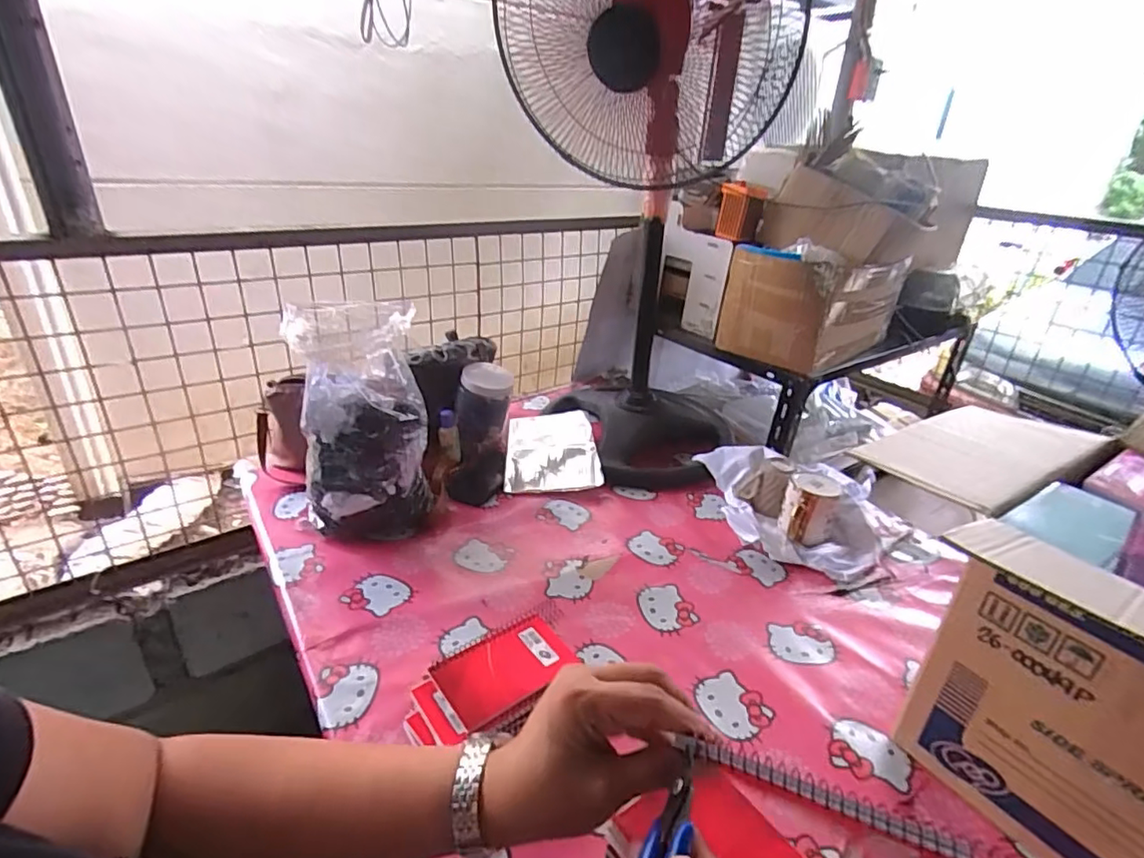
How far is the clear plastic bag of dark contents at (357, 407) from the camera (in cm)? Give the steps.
Endpoints: (345, 302), (372, 540)
True span ~ 35.0 cm
Span in the image = sqrt((372 - 345)**2 + (540 - 302)**2) = 240 px
Focal length ~ 570 px
Distance from the camera = focal length * true span / span in the image = 570 * 35.0 / 240 = 83.1 cm
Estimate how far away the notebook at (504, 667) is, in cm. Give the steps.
Endpoints: (450, 707), (560, 638)
True span ~ 13.2 cm
Span in the image = sqrt((560 - 450)**2 + (707 - 638)**2) = 130 px
Distance from the camera = focal length * true span / span in the image = 570 * 13.2 / 130 = 57.9 cm
